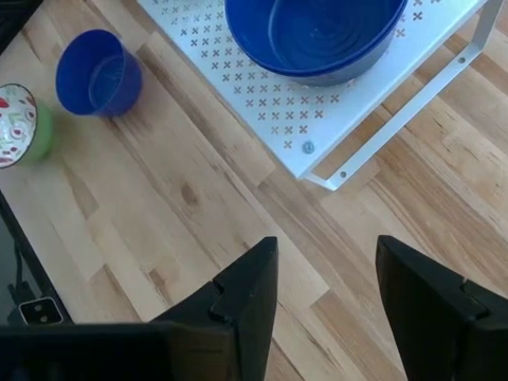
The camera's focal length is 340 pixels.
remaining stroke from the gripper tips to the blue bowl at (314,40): 17.5 cm
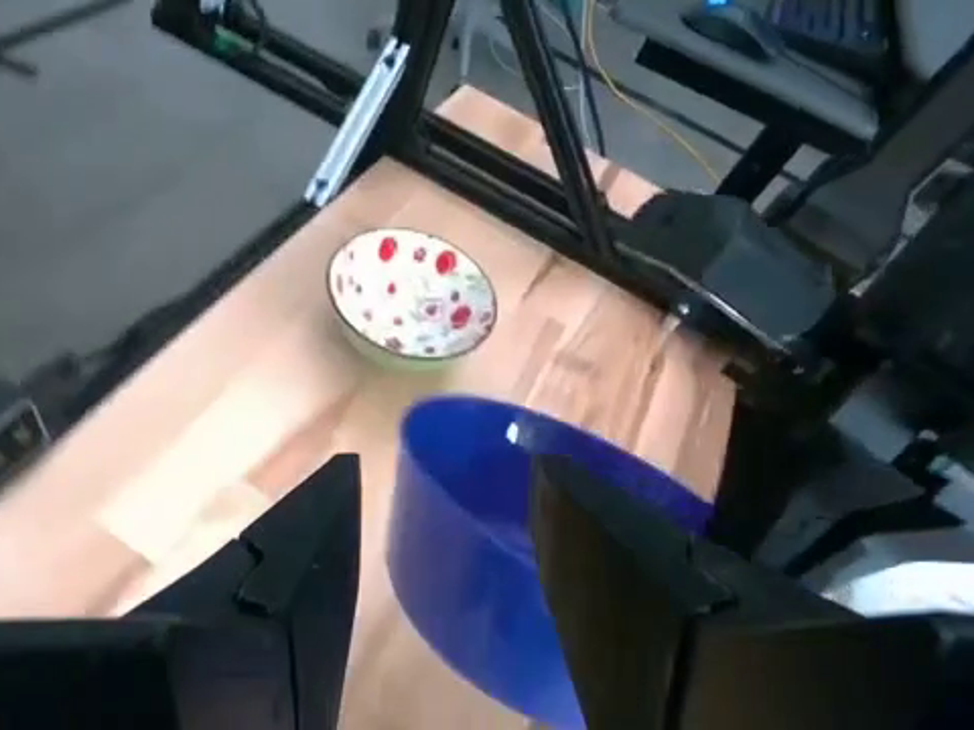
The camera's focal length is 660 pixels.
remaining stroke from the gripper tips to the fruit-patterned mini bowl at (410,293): 40.7 cm
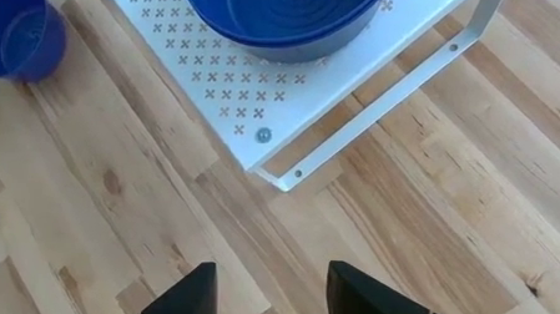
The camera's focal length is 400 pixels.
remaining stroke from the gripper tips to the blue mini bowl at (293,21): 16.5 cm
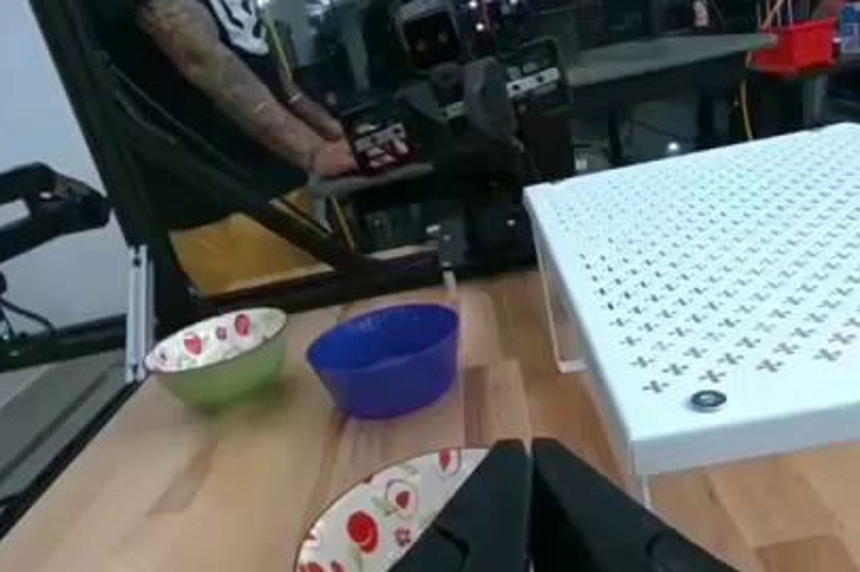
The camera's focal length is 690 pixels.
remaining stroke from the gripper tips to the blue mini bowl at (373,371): 34.2 cm
